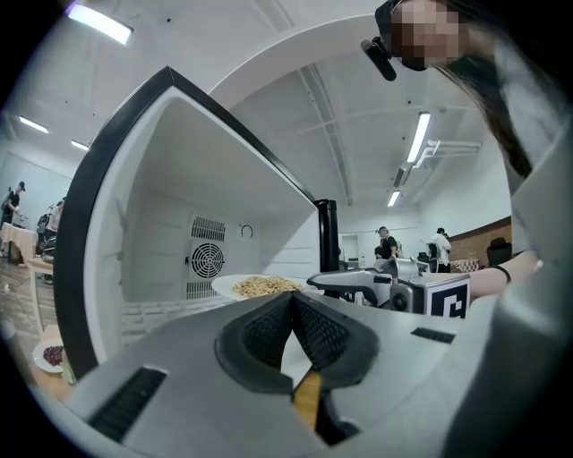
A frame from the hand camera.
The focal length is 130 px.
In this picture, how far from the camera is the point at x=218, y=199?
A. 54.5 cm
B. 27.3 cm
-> B
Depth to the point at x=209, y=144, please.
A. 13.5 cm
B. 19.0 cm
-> A
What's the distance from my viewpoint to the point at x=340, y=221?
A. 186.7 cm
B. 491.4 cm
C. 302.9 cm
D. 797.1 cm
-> B
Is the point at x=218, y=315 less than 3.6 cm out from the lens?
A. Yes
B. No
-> B
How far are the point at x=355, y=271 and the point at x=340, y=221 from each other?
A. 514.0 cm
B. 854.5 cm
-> A
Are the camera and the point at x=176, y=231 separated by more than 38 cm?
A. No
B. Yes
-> A
